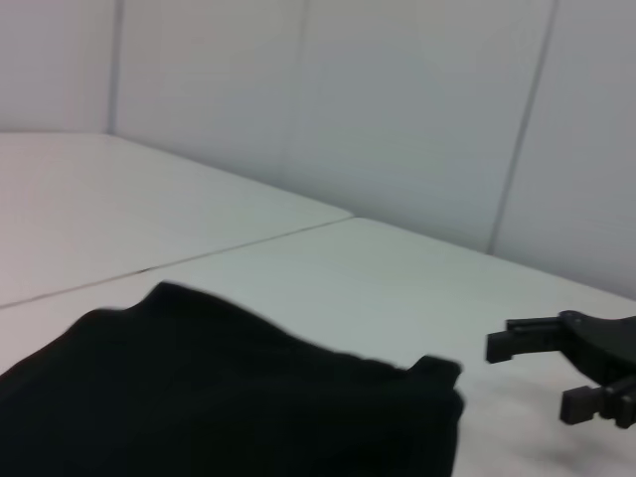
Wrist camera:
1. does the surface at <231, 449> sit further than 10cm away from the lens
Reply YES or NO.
YES
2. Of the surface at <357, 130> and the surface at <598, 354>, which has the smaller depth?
surface at <598, 354>
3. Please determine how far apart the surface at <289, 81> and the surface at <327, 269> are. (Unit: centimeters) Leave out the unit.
43.8
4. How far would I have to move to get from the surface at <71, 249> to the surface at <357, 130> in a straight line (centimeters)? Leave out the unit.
51.4
